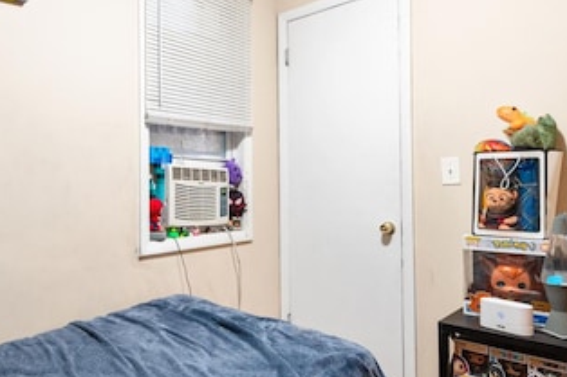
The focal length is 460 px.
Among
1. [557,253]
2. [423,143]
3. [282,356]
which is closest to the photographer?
[282,356]

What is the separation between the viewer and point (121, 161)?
85.1 inches

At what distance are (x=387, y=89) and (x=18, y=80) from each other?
195 cm

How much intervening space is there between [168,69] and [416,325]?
1941 mm

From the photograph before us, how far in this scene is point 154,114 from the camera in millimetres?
2330

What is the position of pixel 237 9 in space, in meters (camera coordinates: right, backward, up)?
(-0.32, -2.86, 1.13)

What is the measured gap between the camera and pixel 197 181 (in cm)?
255

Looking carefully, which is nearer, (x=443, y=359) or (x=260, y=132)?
(x=443, y=359)

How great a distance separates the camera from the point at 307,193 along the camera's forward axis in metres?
3.03

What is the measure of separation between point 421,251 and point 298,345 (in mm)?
1213

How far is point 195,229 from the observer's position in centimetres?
261

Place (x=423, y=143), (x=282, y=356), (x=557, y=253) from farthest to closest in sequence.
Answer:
(x=423, y=143) > (x=557, y=253) > (x=282, y=356)

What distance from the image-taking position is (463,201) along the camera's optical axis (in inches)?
100

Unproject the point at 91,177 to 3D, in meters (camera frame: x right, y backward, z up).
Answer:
(-0.92, -2.02, 0.05)

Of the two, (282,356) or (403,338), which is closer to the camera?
(282,356)

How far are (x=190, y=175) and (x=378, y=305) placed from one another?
1.31 meters

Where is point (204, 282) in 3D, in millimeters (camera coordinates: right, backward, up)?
(-482, -2641, -550)

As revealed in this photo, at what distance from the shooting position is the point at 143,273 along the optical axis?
7.46 feet

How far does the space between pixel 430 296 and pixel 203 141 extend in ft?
5.10

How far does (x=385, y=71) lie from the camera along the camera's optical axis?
2751 mm

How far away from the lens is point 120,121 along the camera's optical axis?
215 cm

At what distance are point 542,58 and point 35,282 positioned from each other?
249 cm

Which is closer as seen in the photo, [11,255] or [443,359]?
[11,255]
